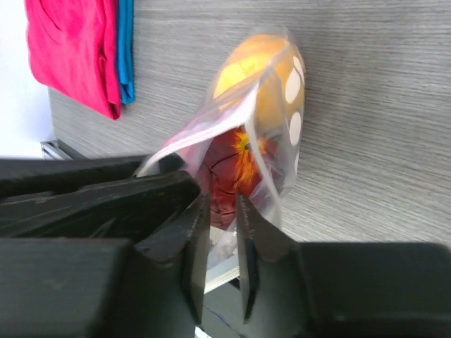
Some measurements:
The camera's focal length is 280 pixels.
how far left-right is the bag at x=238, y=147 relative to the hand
Roughly 9mm to the right.

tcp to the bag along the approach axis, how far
25mm from the fingertips.

